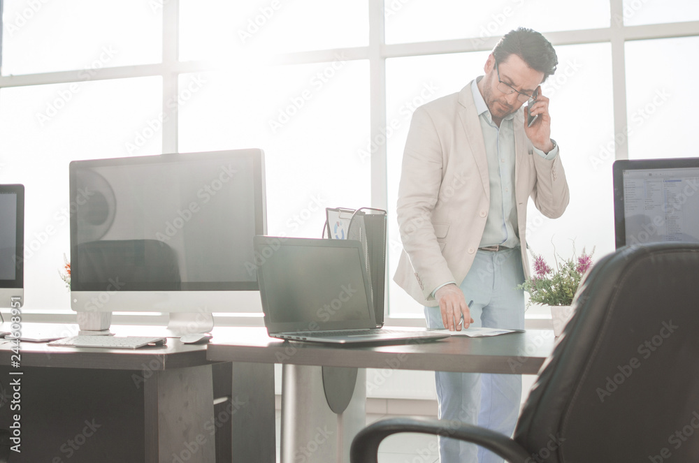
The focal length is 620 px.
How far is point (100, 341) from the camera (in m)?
1.545
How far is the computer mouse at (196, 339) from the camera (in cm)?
156.4
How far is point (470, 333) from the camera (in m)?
1.601
